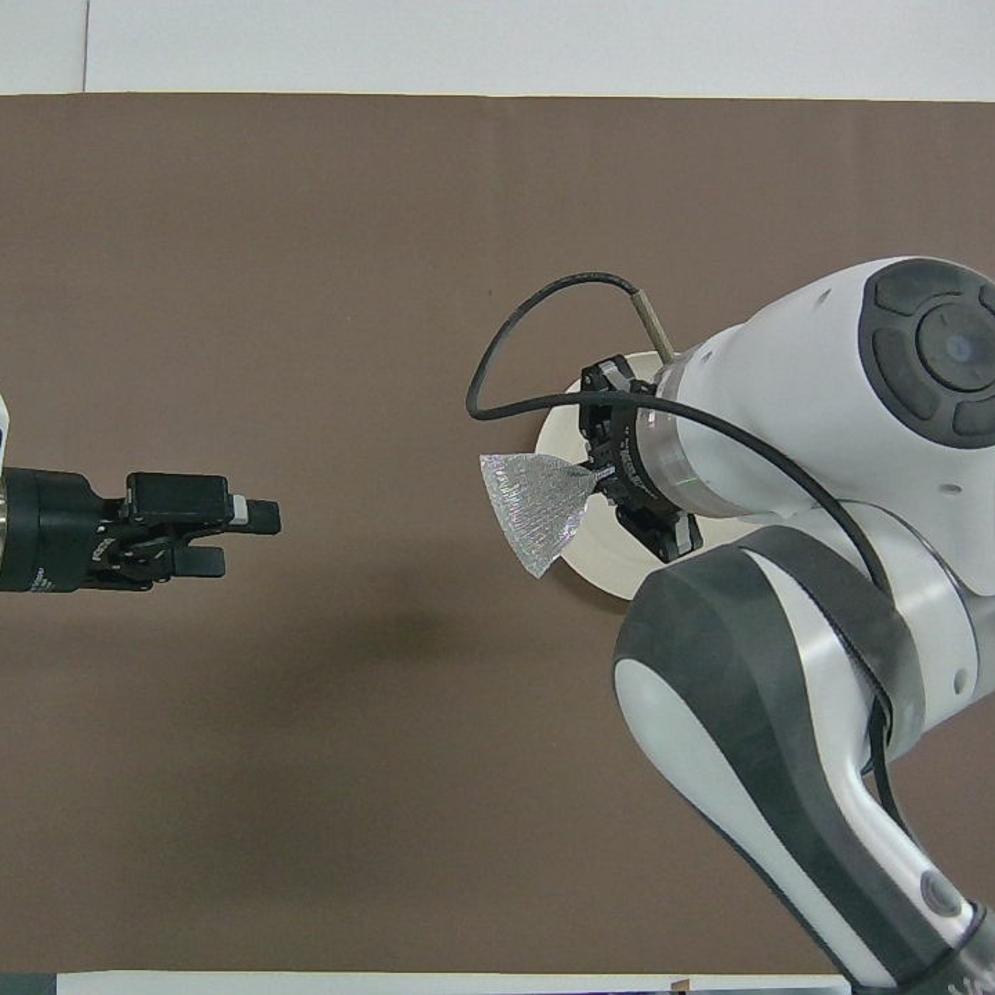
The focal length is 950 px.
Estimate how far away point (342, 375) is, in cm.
87.6
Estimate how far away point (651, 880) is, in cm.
81.6
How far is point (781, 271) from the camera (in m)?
0.882
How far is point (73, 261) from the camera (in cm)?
88.0
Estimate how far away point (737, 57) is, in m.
0.911
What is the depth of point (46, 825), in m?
0.817
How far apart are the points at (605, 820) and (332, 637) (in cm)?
28.9
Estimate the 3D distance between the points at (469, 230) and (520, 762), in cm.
48.9
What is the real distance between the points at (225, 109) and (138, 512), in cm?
50.7
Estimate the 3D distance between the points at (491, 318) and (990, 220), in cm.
47.7
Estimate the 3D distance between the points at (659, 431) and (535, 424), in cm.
40.9
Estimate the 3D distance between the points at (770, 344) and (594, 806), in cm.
57.3
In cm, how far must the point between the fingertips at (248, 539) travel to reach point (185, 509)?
10.2
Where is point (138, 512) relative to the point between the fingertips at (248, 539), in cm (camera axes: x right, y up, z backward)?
-3.7, 2.1, 11.0
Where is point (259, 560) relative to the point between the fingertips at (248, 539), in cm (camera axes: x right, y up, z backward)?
-3.6, -2.7, -18.8
